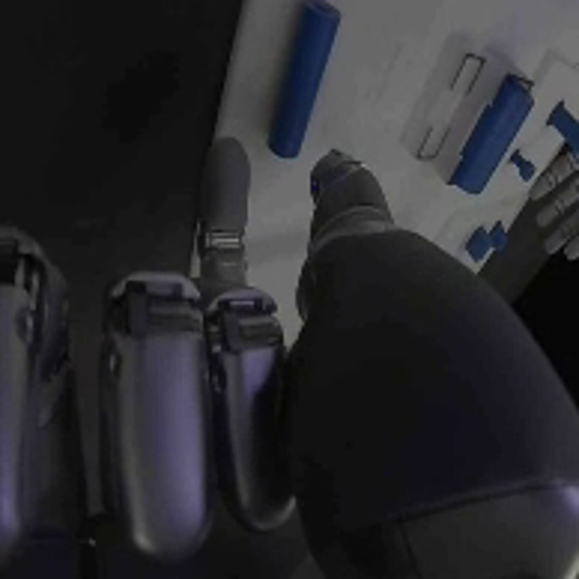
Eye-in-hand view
Q: Roughly how much farther back than point (76, 7) is the bar at pixel (302, 79), in m? Tell me briefly.
A: Roughly 0.04 m.
Q: Check if point (422, 180) is closer to camera than point (96, 16).
A: no
Q: Relative to the camera, is point (535, 88) nearer than point (141, 28)?
A: no
Q: Please tell me the depth of point (246, 10) as seen from the camera. (Unit: m) Tell me briefly.
A: Roughly 0.12 m from the viewpoint.
Q: Kindly provide the distance between point (141, 28) and the bar at pixel (302, 79). (Unit: m) Tell me briefly.
A: 0.06 m or so.
Q: For this image, determine the depth of point (299, 1). (Unit: m) Tell me briefly.
A: I'd estimate 0.12 m.
